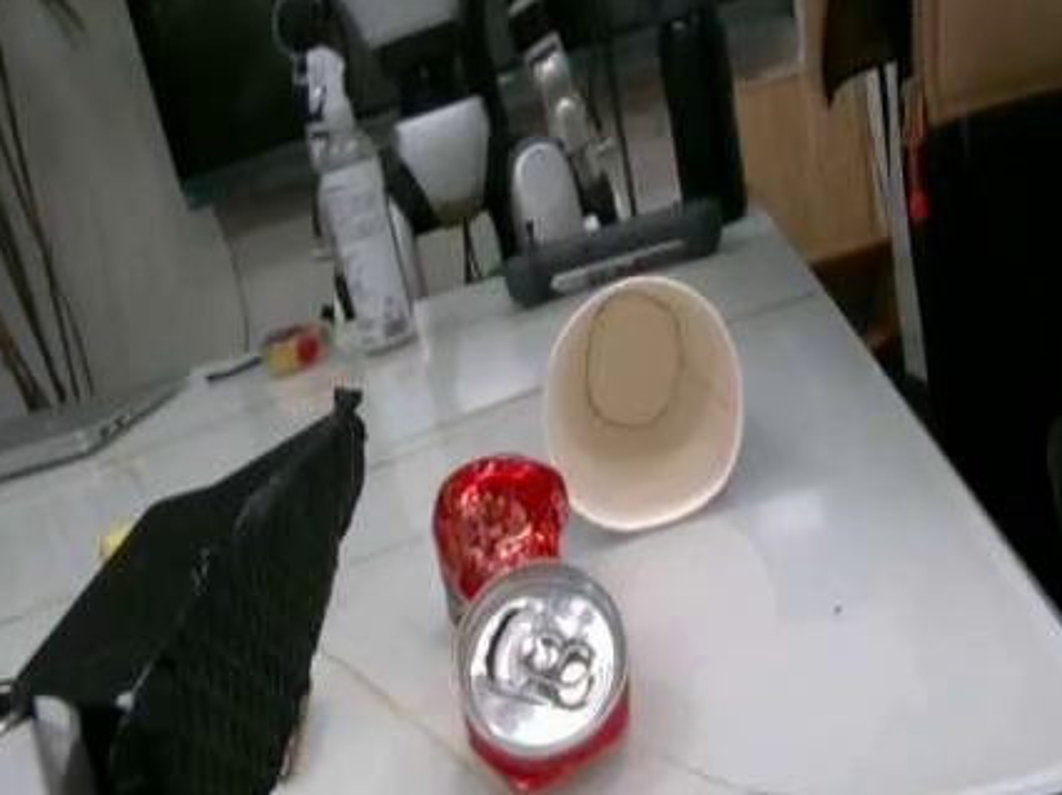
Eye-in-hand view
> What's the z-distance of the crushed red can at [542, 646] from the camera? Report lengths in cm. Round it. Number only.
24
> What gripper opening do I need for the crushed red can at [542, 646]? Report lengths in cm. Round it. Number only.
5
